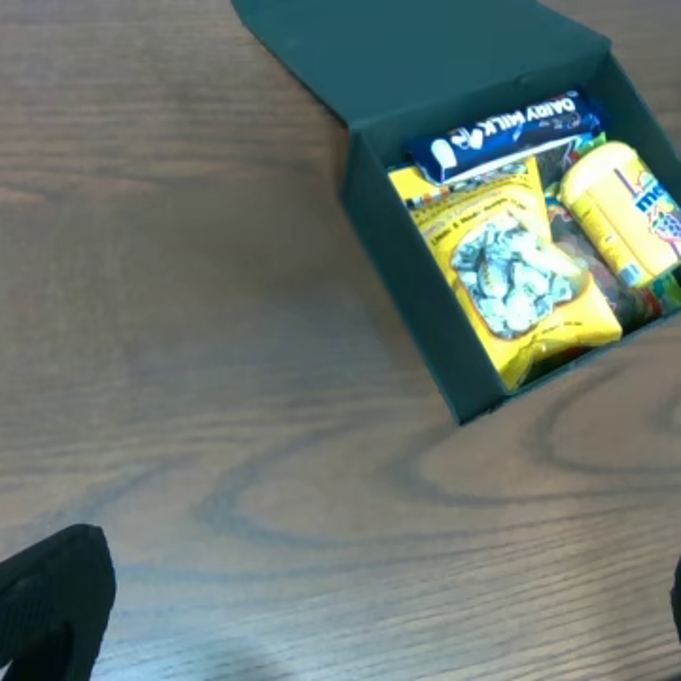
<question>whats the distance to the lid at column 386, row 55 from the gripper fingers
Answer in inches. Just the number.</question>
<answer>17.7</answer>
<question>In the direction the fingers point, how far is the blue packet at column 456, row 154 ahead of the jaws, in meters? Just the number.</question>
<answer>0.344</answer>
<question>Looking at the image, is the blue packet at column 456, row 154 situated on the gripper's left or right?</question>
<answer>right</answer>
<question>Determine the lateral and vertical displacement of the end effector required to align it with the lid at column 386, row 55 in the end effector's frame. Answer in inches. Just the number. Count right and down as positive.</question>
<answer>[-0.1, -2.5]</answer>
